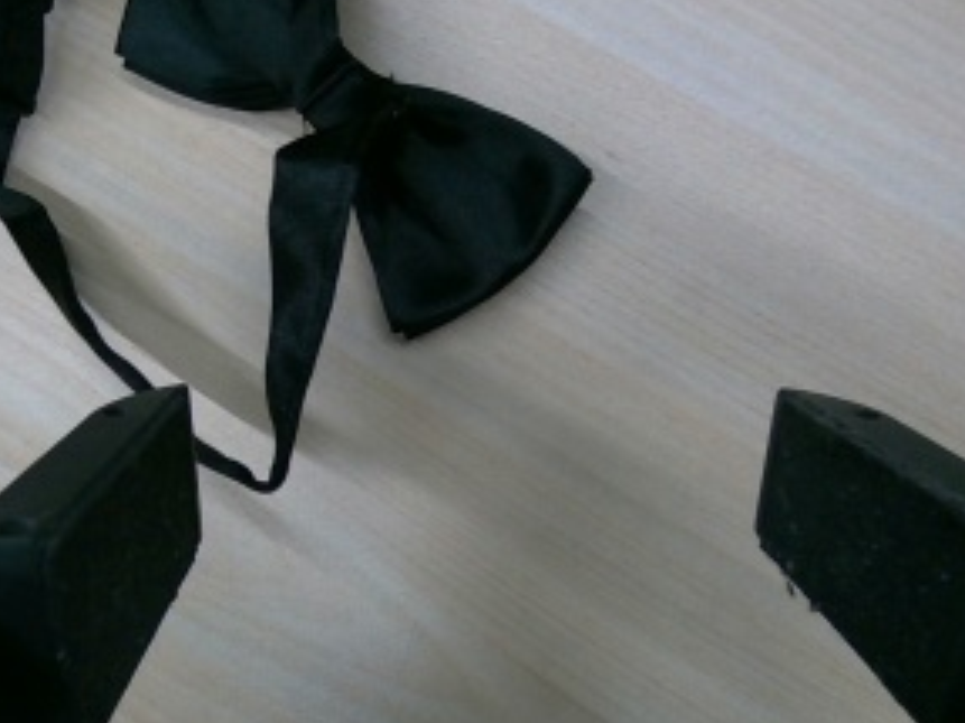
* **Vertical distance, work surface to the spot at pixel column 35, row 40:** 0 mm
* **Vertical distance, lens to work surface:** 153 mm
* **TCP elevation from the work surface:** 40 mm
